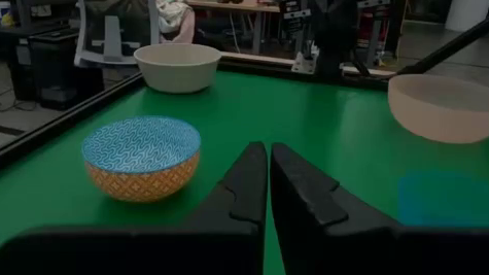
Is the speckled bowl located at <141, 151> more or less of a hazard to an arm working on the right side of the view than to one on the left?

less

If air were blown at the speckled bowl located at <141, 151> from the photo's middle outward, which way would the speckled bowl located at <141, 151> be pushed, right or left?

left

